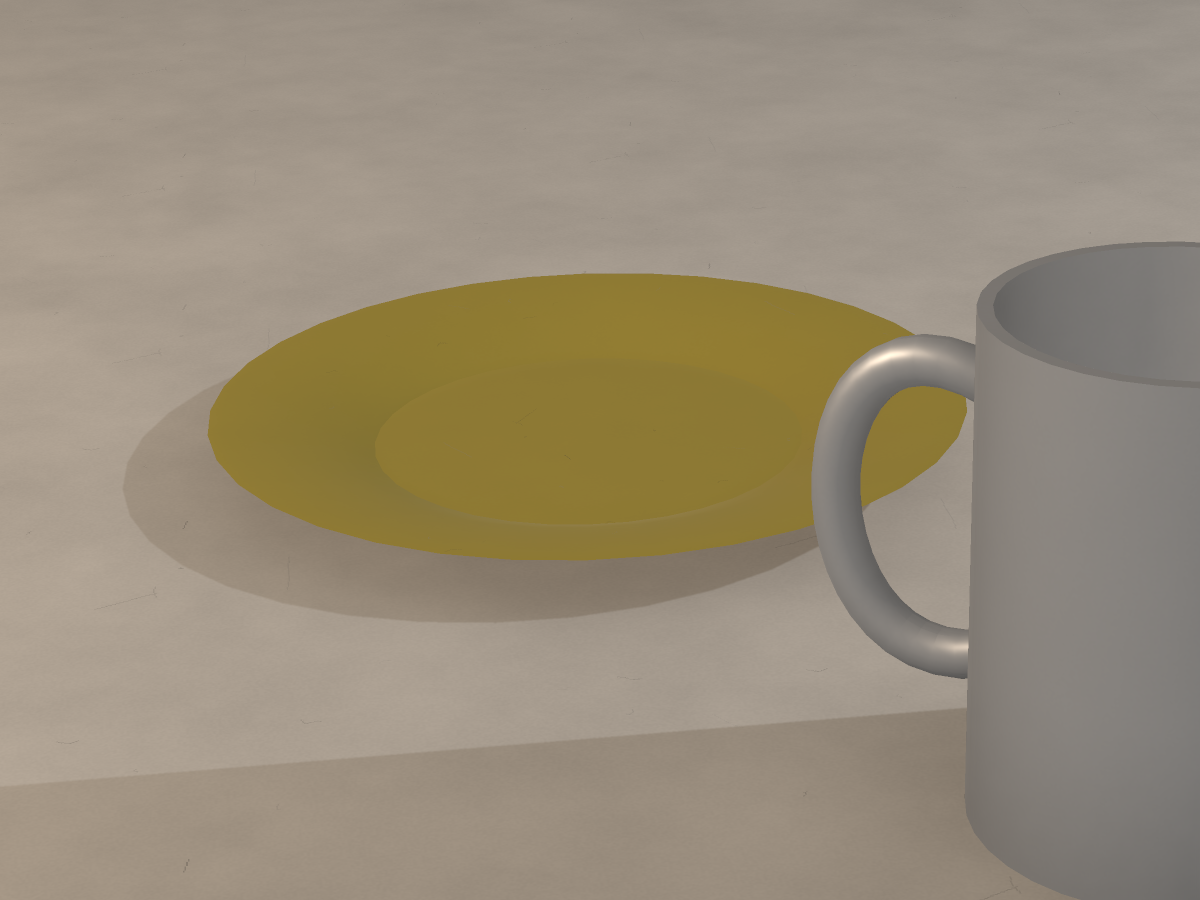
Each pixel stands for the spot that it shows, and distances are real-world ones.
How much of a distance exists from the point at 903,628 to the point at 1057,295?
0.074 m

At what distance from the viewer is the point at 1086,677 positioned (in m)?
0.481

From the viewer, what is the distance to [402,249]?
856mm

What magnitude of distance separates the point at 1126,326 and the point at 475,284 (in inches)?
11.44

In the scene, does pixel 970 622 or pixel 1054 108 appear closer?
pixel 970 622

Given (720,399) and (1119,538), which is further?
(720,399)

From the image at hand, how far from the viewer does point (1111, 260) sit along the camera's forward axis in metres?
0.519

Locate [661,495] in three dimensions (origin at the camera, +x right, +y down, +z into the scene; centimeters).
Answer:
(1.5, 1.1, 66.3)

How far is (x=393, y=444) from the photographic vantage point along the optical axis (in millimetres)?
698

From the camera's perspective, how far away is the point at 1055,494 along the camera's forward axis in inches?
18.59

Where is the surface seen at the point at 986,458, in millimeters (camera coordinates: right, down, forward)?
(70, 2, 489)

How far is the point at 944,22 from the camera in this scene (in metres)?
1.099

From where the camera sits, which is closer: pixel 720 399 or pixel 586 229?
pixel 720 399

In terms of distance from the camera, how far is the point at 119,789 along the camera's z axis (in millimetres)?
547

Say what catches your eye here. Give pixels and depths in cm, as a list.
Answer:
- plate (567, 416): 71.2 cm

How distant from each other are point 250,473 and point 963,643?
0.204m

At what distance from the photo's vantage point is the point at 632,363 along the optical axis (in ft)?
2.448

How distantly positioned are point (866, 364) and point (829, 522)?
0.035 metres
